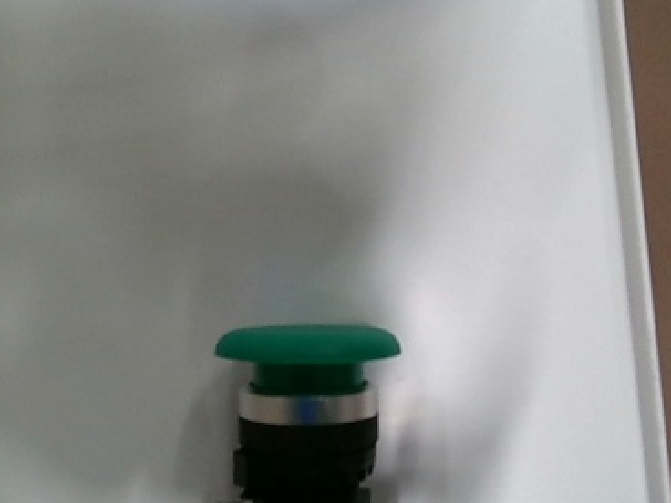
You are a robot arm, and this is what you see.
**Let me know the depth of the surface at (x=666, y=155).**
17.9 cm

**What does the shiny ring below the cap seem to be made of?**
It seems to be made of metal.

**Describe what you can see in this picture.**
A green mushroom-shaped push button with a silver ring and a black body lies on its side against a smooth white surface. Soft grey shadows fall across the surface. A brown strip is visible beyond the white edge on the right.

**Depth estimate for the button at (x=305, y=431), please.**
13.9 cm

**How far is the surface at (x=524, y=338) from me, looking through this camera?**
17.5 cm

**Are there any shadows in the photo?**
Yes, there are soft shadows in the photo.

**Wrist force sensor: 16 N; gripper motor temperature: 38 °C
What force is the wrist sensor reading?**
16 N

